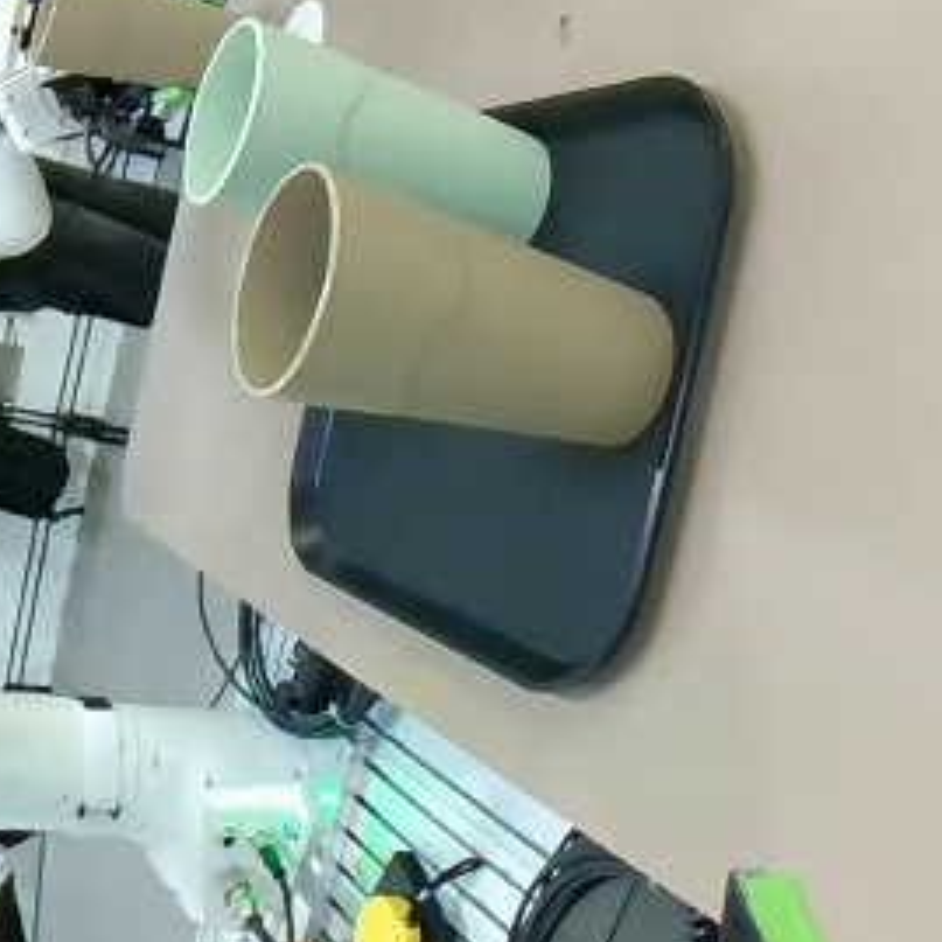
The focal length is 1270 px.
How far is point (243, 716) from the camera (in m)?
1.036
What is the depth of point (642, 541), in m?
0.479
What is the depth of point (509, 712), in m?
0.561
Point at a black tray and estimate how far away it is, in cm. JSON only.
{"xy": [495, 541], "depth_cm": 59.0}
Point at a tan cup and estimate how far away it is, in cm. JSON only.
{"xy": [386, 306], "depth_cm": 42.3}
